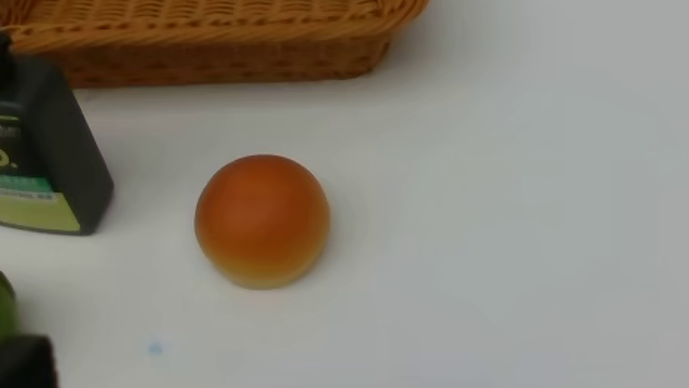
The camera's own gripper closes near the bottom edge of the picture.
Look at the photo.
Quick check: fingertips to the red-yellow fruit at (262, 215), along the approach axis, how far?
276 mm.

Could you work out how far sideways the hand has to go to line up with the red-yellow fruit at (262, 215)?
Left: 56 mm.

